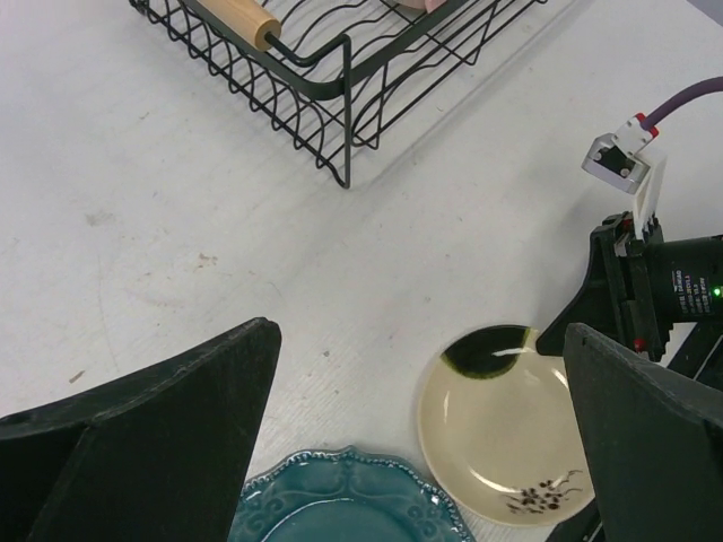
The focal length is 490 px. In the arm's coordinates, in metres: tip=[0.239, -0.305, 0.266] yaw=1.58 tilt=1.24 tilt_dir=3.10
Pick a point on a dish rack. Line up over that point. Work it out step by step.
Dish rack: at (287, 51)
Where the gripper would land: (385, 407)
Gap right in the image: about -0.065 m
Gap up in the image: about 0.155 m
Image right, in the arm's axes = (cos(yaw), sin(yaw)) = (cos(1.58), sin(1.58)) = (-0.009, 1.000)
Image up, in the arm's axes = (-sin(yaw), cos(yaw)) = (-1.000, -0.009)
Move = gap right * image right + gap up * image up = -0.065 * (-0.009, 1.000) + 0.155 * (-1.000, -0.009) = (-0.154, -0.066) m
Target = tip + move = (0.239, -0.305) + (-0.154, -0.066) = (0.085, -0.371) m
Distance to move = sqrt((-0.154)^2 + (-0.066)^2) = 0.168 m
Already lined up (within 0.02 m)? 0.168 >= 0.02, so no
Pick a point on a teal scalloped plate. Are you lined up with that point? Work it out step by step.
Teal scalloped plate: at (343, 496)
Where the gripper would land: (385, 407)
Gap right in the image: about -0.028 m
Gap up in the image: about -0.065 m
Image right, in the arm's axes = (cos(yaw), sin(yaw)) = (cos(1.58), sin(1.58)) = (-0.009, 1.000)
Image up, in the arm's axes = (-sin(yaw), cos(yaw)) = (-1.000, -0.009)
Move = gap right * image right + gap up * image up = -0.028 * (-0.009, 1.000) + (-0.065) * (-1.000, -0.009) = (0.065, -0.027) m
Target = tip + move = (0.239, -0.305) + (0.065, -0.027) = (0.304, -0.332) m
Distance to move = sqrt(0.065^2 + (-0.027)^2) = 0.070 m
Lined up (within 0.02 m)? 0.070 >= 0.02, so no
